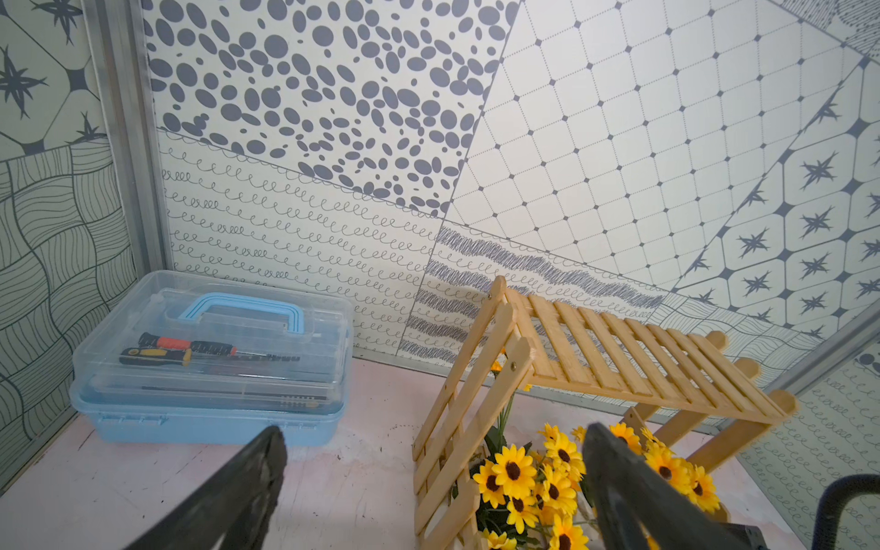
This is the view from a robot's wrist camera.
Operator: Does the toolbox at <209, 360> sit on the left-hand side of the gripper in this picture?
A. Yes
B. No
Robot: A.
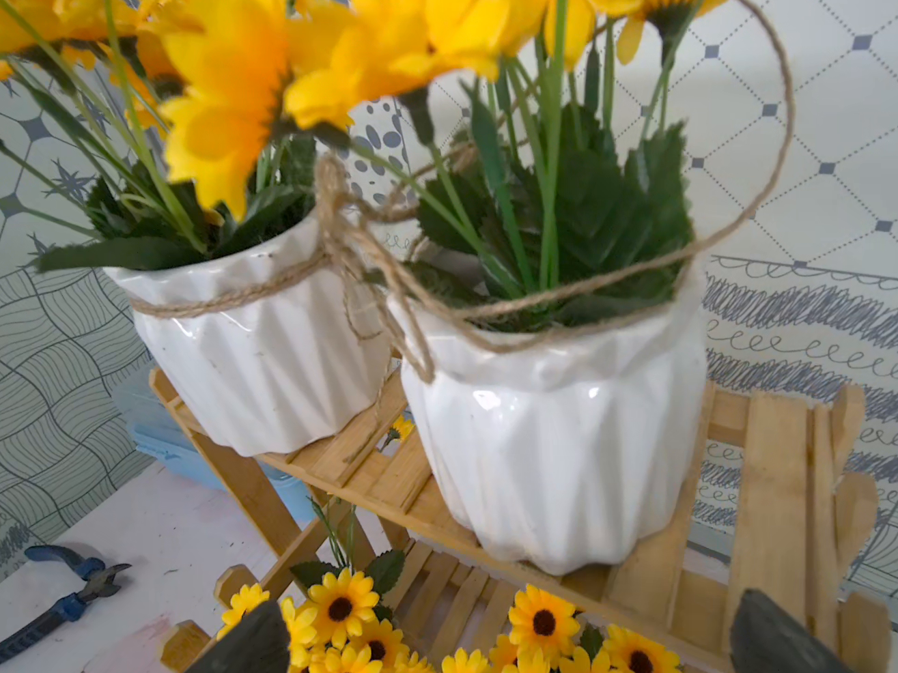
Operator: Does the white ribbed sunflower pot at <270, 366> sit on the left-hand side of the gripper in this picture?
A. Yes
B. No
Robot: A.
